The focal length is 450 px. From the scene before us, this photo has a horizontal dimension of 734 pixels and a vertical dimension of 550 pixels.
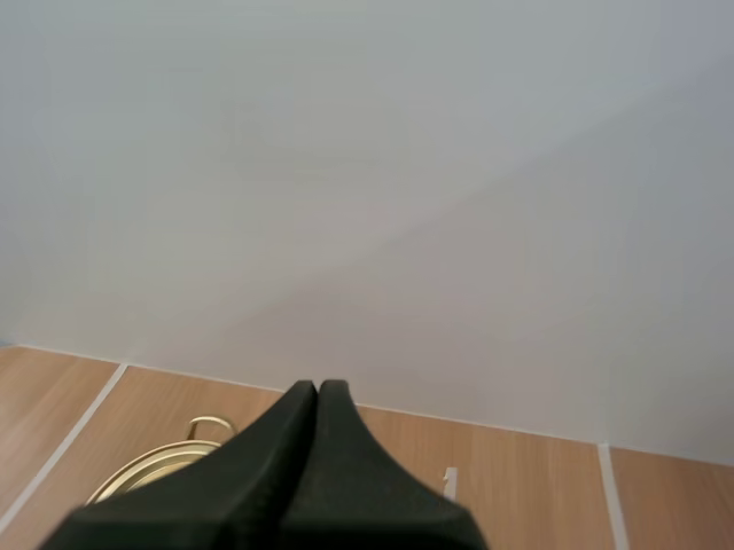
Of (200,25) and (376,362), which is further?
(376,362)

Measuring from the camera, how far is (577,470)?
1.558 ft

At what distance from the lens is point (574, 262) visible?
351mm

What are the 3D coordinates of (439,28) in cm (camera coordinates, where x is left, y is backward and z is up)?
(-4.2, -26.4, 15.1)

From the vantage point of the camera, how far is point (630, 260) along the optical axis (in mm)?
339

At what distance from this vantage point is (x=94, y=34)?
1.017 feet

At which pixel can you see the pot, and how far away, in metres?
[149,468], 0.423 metres

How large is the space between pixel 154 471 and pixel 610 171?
46.9 cm

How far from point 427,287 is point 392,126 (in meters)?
0.149

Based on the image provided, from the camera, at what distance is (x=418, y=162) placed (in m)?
0.323

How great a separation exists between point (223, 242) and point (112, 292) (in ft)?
0.623

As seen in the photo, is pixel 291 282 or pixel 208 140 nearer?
pixel 208 140

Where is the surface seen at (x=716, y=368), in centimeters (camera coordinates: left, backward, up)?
(-30.7, -39.0, -7.9)

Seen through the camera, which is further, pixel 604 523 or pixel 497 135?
pixel 604 523

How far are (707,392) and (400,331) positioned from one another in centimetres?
29.1

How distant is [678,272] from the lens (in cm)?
33.7

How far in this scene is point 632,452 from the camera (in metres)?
0.486

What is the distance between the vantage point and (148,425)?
53.9 centimetres
